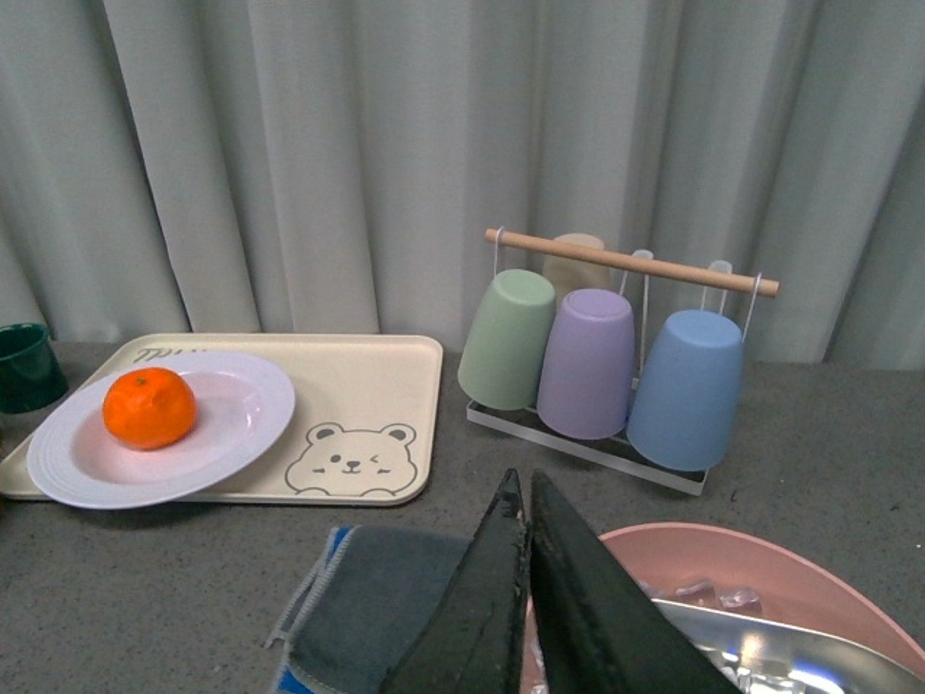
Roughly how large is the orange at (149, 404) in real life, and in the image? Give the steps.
True span ≈ 7.4 cm
Edges: (149, 367), (149, 448)
Apparent span = 448 - 367 = 81 px
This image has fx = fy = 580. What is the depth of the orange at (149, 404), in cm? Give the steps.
Distance = focal length · true span / apparent span = 580 · 7.4 / 81 = 53.0 cm
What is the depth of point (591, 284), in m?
0.542
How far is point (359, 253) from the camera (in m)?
0.637
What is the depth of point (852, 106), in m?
0.543
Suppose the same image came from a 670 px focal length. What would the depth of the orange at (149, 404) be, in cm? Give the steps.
Distance = focal length · true span / apparent span = 670 · 7.4 / 81 = 61.2 cm
